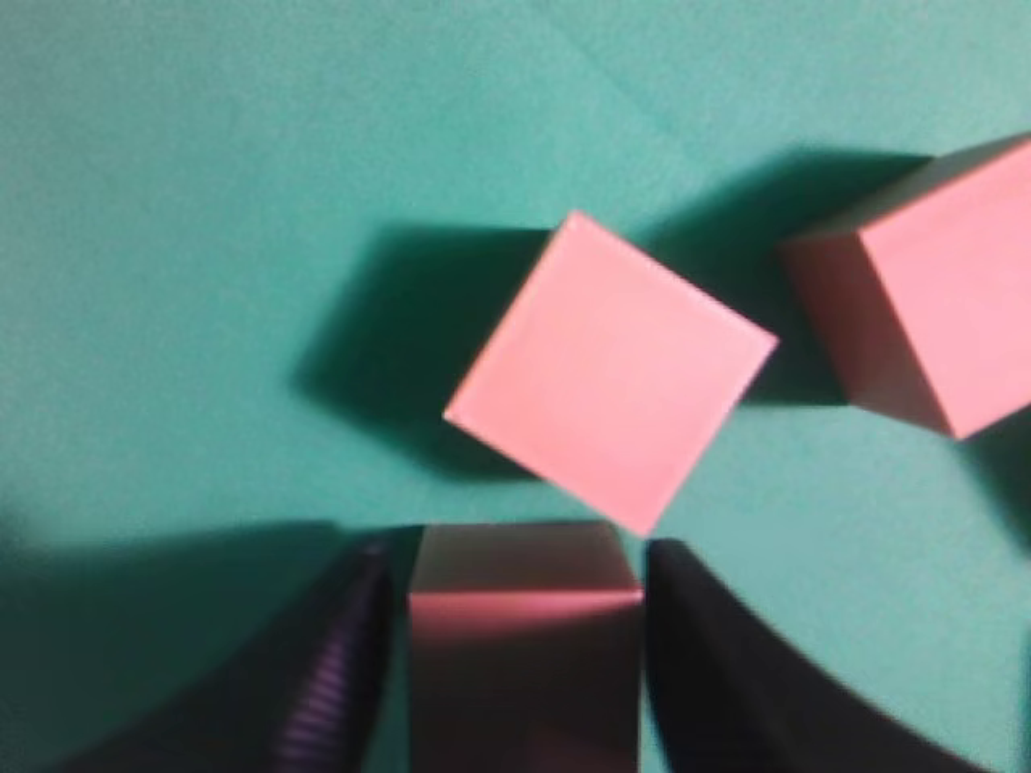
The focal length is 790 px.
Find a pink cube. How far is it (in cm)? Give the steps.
Location: (614, 369)
Edge pixels: (543, 477), (674, 274)
Span in pixels = sqrt((674 - 543)**2 + (477 - 274)**2) = 242 px
Actual span ~ 3.0 cm
Distance = focal length * actual span / span in pixels = 790 * 3.0 / 242 = 9.8 cm
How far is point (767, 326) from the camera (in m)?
0.129
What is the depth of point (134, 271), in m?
0.123
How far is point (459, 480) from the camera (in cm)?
12.8
